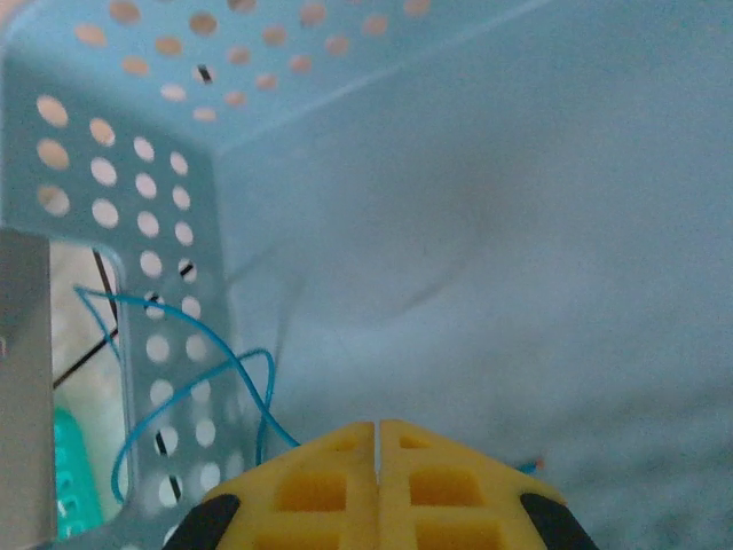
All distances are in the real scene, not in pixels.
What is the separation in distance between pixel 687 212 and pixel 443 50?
0.089 meters

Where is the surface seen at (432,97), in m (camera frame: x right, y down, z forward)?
(0.022, -0.061, 0.151)

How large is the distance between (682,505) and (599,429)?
0.025 meters

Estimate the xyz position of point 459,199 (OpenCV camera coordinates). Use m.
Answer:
(0.030, -0.025, 0.143)

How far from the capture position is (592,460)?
122 millimetres

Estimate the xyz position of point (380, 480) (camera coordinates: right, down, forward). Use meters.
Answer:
(0.002, 0.030, 0.068)

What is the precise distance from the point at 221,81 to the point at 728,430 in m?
0.181

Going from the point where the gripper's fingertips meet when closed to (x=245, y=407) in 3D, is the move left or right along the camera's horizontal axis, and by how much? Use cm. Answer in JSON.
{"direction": "left", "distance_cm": 4.7}

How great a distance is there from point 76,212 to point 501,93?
0.444 feet

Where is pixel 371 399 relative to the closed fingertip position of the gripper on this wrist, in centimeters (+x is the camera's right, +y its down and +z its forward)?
(0.0, 0.5, 5.5)

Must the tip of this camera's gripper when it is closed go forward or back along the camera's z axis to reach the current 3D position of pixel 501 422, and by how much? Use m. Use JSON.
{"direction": "forward", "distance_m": 0.040}

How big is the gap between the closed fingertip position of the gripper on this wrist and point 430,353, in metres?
0.053

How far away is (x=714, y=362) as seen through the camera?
0.114 m

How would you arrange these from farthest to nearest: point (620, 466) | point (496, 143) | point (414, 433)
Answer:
point (496, 143) → point (620, 466) → point (414, 433)

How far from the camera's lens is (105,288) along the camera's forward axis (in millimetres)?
222

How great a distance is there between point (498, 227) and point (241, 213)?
99 millimetres

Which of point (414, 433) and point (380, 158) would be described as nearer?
point (414, 433)

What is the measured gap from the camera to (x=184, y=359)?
153 mm

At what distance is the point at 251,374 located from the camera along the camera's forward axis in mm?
168

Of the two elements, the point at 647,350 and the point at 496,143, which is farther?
the point at 496,143

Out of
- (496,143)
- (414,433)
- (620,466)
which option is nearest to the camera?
(414,433)

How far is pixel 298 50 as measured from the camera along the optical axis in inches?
5.89

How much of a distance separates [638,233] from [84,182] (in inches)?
6.44

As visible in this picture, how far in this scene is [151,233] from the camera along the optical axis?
0.517 feet

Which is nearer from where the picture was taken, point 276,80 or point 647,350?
point 647,350

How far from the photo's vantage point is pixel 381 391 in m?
0.147

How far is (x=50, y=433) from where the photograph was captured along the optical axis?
114 mm
